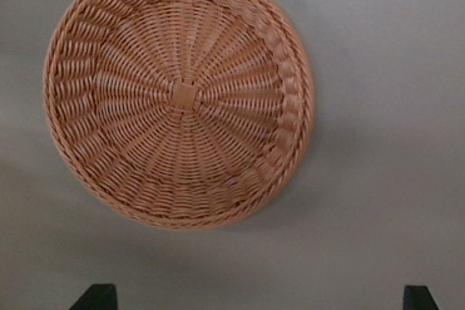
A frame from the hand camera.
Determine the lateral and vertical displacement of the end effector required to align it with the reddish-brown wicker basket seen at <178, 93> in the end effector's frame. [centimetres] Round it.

left 13 cm and up 4 cm

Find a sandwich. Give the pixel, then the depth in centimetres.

I'd need a view that shows the sandwich, and this one doesn't.

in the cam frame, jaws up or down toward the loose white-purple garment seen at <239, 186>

The camera can't see the loose white-purple garment from here.

